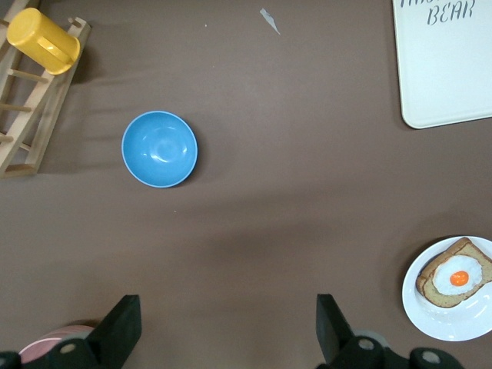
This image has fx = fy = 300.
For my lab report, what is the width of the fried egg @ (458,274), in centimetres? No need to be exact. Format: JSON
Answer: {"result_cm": 9}
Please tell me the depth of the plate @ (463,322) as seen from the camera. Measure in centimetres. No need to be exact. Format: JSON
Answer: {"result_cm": 61}
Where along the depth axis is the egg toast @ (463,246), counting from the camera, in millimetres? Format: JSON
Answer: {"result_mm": 550}
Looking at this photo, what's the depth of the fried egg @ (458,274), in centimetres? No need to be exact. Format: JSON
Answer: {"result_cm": 56}
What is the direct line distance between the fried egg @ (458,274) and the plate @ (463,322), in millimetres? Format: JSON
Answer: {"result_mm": 127}
